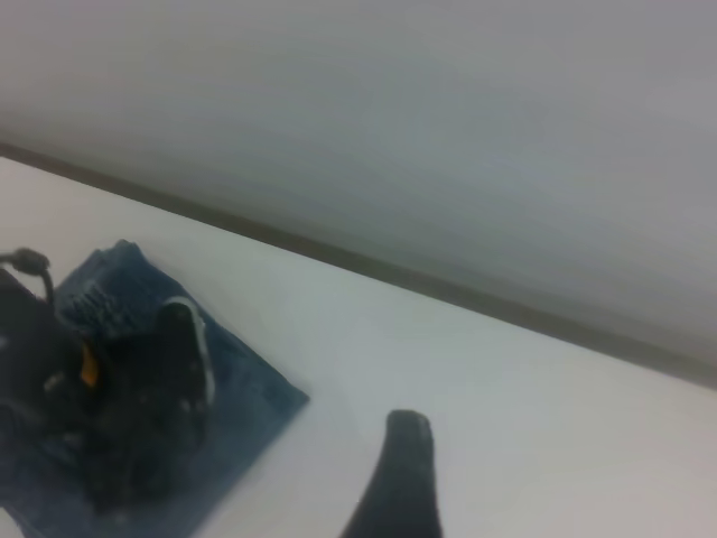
From where this photo was taken, how far away is the pants near (251, 399)?
a: 13.1 centimetres
b: 62.3 centimetres
c: 28.5 centimetres
d: 6.0 centimetres
b

Please determine how far apart point (257, 80) and point (255, 493) are.
a: 35.4 centimetres
b: 18.6 centimetres
a

Tell me the distance between the camera and point (114, 293).
a: 67.5 centimetres
b: 146.1 centimetres
c: 316.1 centimetres
d: 684.0 centimetres
a

Please report the distance between the lens and point (91, 110).
a: 112.2 centimetres
b: 71.7 centimetres
b

From the camera's point of view, which is nearer: point (444, 172) or point (240, 158)?
a: point (444, 172)
b: point (240, 158)
a

How far into the scene is point (257, 80), counting from the camera?
a: 17.3 centimetres
b: 31.5 centimetres
c: 57.3 centimetres
d: 9.5 centimetres
c

distance from camera to point (425, 411)?
a: 62.1 centimetres
b: 132.3 centimetres
c: 29.1 centimetres
a

